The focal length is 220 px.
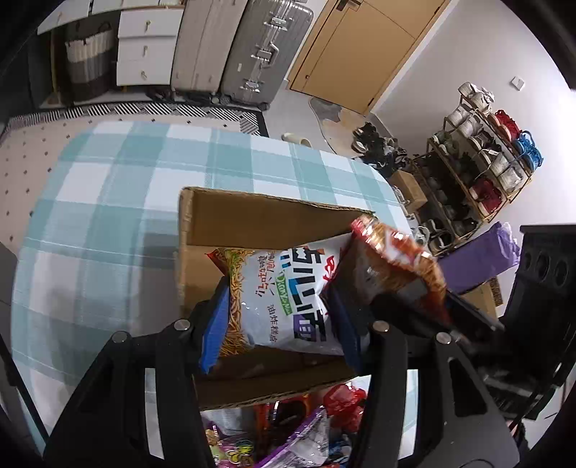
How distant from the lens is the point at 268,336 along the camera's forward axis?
0.351 ft

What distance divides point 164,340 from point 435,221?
1.94 metres

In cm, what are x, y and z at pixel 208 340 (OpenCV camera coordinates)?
(-2.9, 4.4, 7.4)

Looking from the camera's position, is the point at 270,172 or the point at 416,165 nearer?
the point at 270,172

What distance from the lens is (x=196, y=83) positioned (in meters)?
1.27

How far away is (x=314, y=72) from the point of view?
199.3 centimetres

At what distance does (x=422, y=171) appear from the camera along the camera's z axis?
161.0 centimetres

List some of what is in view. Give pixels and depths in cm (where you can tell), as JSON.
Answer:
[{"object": "teal plaid tablecloth", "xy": [107, 215], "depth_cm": 26.1}, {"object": "white fried-noodle snack bag", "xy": [284, 288], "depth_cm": 11.4}, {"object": "shoe rack", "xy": [478, 161]}, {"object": "open cardboard box", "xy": [274, 205], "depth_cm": 24.1}]

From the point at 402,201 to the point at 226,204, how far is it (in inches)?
60.97

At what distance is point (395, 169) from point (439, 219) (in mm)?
584

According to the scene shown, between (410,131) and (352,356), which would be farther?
(410,131)

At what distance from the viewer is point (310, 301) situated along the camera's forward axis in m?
0.11

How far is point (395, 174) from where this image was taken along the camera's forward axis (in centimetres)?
157.1

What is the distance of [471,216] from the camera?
1.26 m

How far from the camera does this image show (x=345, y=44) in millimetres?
1683

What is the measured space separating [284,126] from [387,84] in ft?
5.75

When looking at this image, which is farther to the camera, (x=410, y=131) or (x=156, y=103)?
(x=410, y=131)

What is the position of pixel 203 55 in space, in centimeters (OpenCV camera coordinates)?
(-53.8, -114.6, 108.4)
